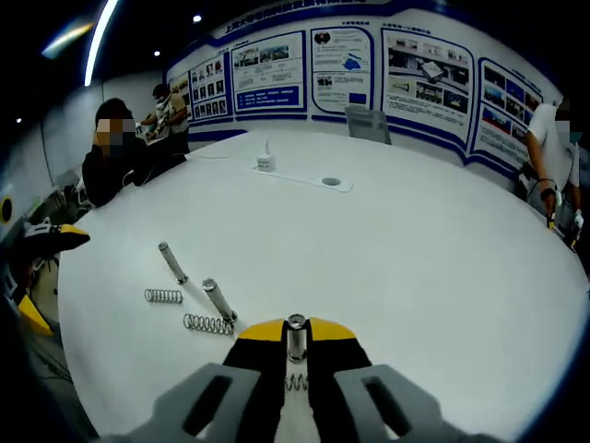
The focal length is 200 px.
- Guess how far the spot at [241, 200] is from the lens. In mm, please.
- around 354 millimeters
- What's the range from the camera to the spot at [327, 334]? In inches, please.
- around 3.2 inches
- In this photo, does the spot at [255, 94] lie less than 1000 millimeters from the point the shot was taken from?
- nope
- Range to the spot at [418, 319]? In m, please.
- around 0.159 meters
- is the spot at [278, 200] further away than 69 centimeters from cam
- nope
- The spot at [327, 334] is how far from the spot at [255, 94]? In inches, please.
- around 110.6 inches
